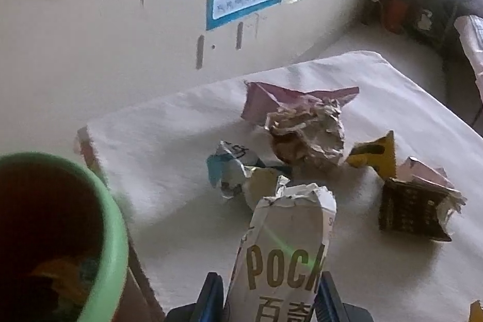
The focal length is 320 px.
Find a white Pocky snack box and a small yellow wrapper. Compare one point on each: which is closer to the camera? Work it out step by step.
White Pocky snack box: pixel (276, 306), depth ~ 10.3 cm
Small yellow wrapper: pixel (374, 154), depth ~ 29.7 cm
Compare the depths: 10.3 < 29.7
Closer to the camera: white Pocky snack box
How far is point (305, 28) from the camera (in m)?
1.175
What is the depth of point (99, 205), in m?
0.223
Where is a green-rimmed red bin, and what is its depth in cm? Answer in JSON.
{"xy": [11, 270], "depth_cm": 27.9}
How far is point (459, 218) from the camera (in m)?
0.317
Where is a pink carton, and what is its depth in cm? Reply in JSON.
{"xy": [289, 97], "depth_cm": 33.9}
